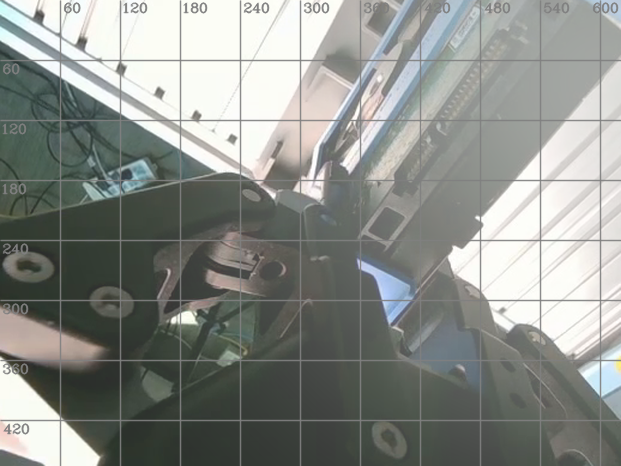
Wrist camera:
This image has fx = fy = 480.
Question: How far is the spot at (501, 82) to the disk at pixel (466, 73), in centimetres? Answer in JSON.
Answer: {"value_cm": 0.8}

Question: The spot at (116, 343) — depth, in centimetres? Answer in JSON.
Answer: {"value_cm": 6.7}

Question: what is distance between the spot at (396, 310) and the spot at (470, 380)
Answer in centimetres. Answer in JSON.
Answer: {"value_cm": 3.8}

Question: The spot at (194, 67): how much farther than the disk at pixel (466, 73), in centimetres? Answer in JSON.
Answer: {"value_cm": 33.7}

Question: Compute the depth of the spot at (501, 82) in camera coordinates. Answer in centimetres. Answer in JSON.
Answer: {"value_cm": 10.6}

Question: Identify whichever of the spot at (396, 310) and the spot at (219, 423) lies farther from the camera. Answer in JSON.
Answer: {"value": "spot at (396, 310)"}

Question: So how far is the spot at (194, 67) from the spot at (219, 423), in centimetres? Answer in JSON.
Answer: {"value_cm": 43.1}

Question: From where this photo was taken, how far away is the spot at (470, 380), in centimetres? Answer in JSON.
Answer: {"value_cm": 9.5}

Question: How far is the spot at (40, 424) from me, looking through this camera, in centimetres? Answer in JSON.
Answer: {"value_cm": 6.7}

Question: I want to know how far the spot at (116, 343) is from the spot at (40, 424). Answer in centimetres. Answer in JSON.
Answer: {"value_cm": 1.6}

